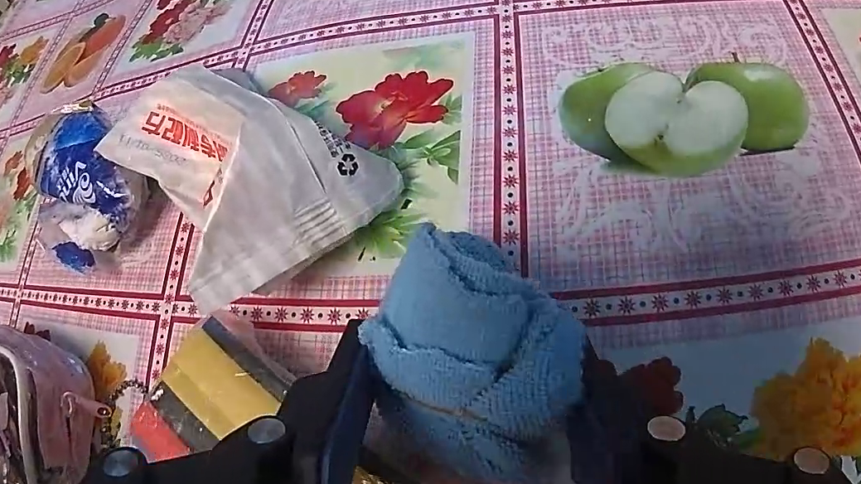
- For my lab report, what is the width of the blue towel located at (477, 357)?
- 4.2 centimetres
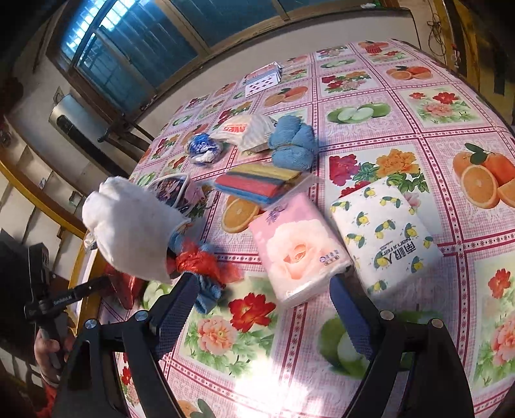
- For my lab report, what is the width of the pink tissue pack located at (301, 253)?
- 5.3 centimetres
